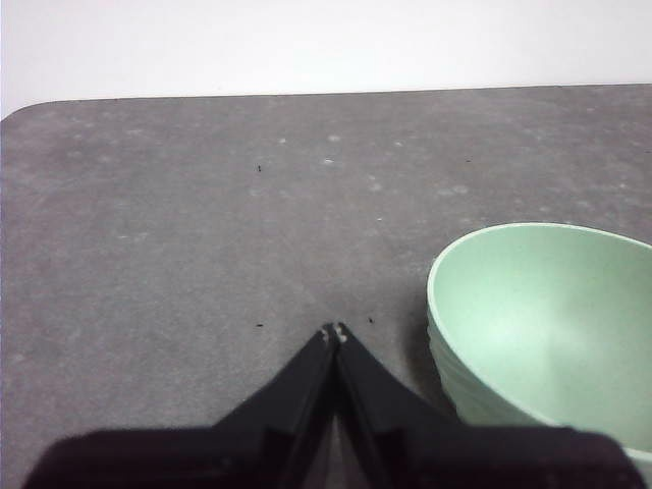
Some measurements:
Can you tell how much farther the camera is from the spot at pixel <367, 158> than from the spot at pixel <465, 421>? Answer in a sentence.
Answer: The extra depth of the spot at pixel <367, 158> over the spot at pixel <465, 421> is 33.1 centimeters.
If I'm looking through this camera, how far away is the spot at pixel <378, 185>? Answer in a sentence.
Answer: The spot at pixel <378, 185> is at a depth of 48.2 centimeters.
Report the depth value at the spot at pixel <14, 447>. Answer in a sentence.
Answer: The depth of the spot at pixel <14, 447> is 23.0 centimeters.
